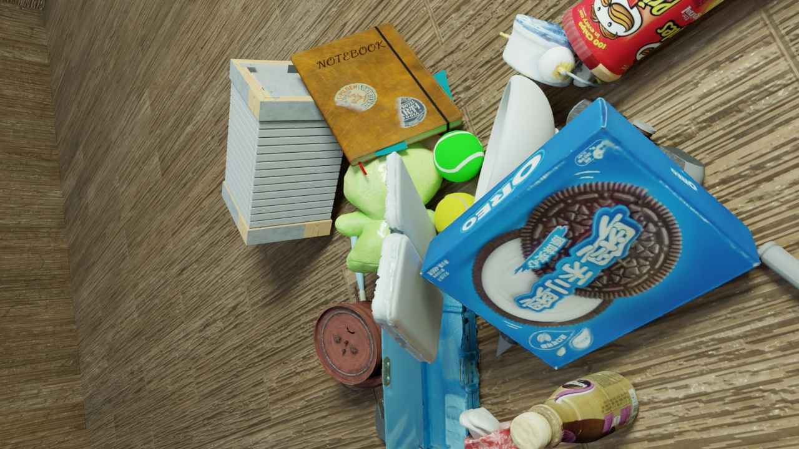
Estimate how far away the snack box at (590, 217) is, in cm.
54.7
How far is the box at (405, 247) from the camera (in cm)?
63.5
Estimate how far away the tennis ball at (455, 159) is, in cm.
73.1
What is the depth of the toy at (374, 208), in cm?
77.0
